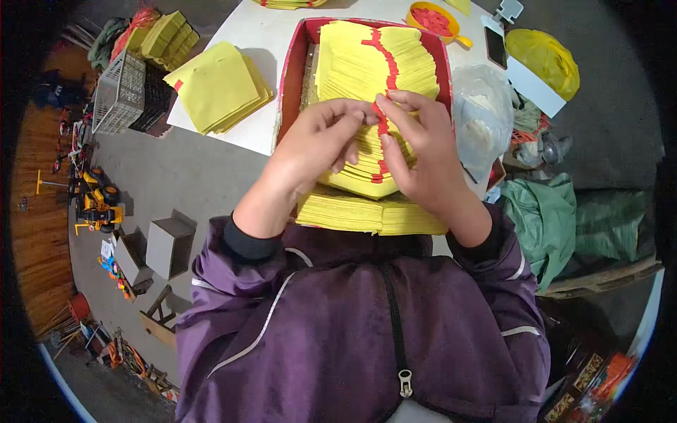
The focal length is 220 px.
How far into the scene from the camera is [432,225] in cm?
28.2

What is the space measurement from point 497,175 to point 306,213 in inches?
29.33

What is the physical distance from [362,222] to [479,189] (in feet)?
1.09

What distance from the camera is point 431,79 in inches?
10.81

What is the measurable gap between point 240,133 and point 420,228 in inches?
15.13

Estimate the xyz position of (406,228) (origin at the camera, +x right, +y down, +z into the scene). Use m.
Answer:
(0.087, 0.025, 0.287)

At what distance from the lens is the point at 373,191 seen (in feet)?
0.97

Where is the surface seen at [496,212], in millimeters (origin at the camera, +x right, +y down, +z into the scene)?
(234, 4, 268)

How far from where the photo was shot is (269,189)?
0.20 meters

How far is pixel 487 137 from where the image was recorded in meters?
0.38

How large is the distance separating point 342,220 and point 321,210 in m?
0.03

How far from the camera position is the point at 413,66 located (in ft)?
0.90

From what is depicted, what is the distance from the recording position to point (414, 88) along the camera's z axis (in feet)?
0.89

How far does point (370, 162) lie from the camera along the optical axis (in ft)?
0.94

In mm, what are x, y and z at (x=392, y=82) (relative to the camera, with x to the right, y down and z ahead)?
(74, -188, 273)

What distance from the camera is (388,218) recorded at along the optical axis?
28.6 centimetres
